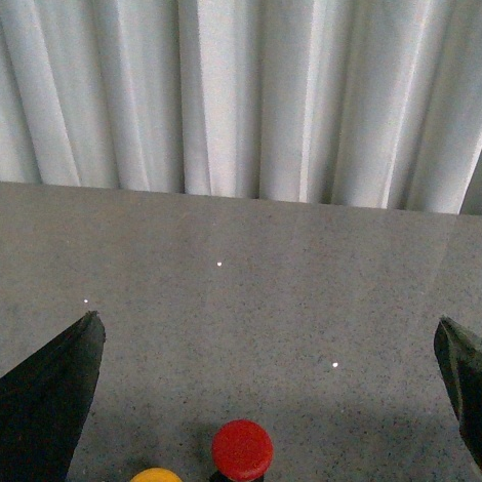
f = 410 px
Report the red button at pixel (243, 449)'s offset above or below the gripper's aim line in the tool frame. down 16.2 cm
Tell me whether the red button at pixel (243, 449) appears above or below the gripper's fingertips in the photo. below
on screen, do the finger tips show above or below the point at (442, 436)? above
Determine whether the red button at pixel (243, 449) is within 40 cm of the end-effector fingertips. yes
